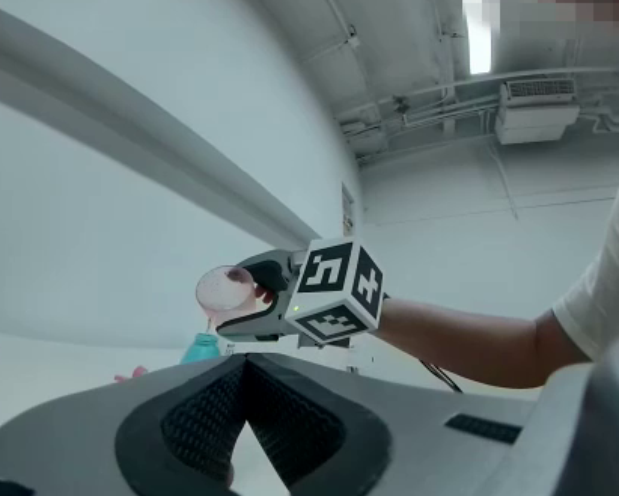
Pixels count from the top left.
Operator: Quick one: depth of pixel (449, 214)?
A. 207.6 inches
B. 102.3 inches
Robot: B. 102.3 inches
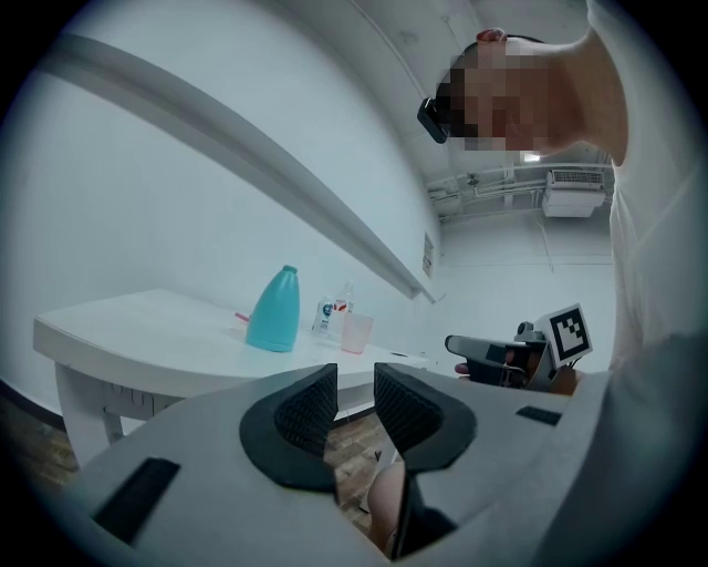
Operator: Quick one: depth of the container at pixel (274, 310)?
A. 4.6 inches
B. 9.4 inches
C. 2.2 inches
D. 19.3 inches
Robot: B. 9.4 inches
